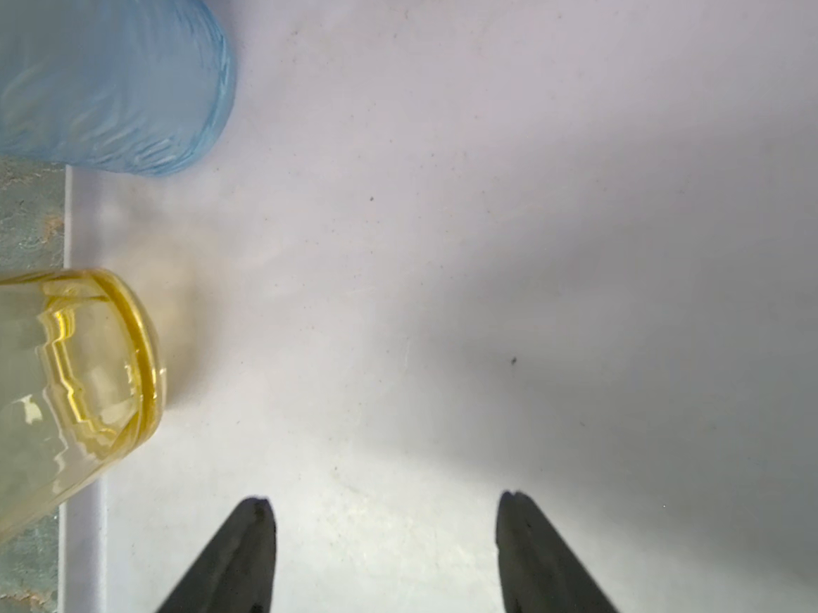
Operator question: how far should I jog the arm left/right and up/down to center on the tray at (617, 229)?

right: 2.6 in and up: 1.3 in

Along the approach direction, how far must the gripper still advance to reach the tray?

2.1 in

